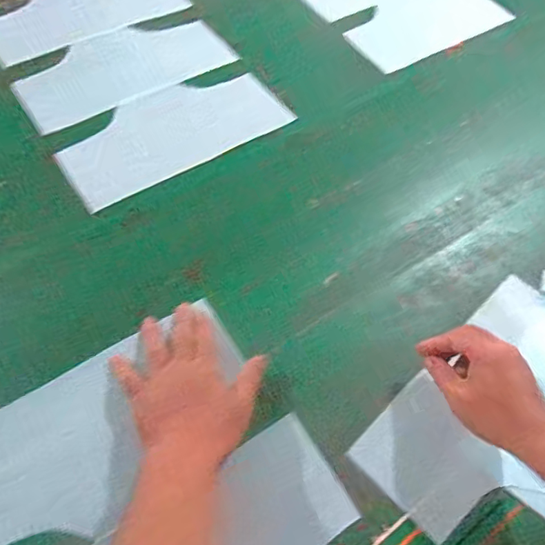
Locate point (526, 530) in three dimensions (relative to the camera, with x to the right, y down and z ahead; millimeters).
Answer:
(256, 260, 496)

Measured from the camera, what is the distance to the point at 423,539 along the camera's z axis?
0.483 meters

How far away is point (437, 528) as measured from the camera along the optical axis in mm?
490

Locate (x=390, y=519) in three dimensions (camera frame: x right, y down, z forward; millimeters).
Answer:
(117, 244, 490)

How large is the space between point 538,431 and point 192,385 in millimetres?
321

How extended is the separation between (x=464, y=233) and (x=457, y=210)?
39 millimetres

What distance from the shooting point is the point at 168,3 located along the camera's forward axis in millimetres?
920

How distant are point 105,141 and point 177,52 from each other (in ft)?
0.717

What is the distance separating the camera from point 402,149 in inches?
30.05

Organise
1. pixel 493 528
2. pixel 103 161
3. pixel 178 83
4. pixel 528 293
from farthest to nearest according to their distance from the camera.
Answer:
pixel 178 83 → pixel 103 161 → pixel 528 293 → pixel 493 528

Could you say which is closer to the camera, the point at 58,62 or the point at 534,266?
the point at 534,266

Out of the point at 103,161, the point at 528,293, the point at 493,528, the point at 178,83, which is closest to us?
the point at 493,528

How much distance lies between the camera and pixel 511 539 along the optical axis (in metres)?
0.493

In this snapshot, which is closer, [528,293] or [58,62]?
[528,293]

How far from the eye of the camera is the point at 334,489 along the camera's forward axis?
1.652ft

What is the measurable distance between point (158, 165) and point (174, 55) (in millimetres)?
233

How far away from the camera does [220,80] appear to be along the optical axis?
82.2 cm

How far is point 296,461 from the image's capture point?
0.508 metres

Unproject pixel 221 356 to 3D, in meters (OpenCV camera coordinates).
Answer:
(-0.055, 0.092, 0.554)

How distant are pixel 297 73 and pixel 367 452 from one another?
59.5 cm

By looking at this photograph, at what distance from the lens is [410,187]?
0.738m

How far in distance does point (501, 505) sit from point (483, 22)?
2.920ft

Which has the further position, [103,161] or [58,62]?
[58,62]
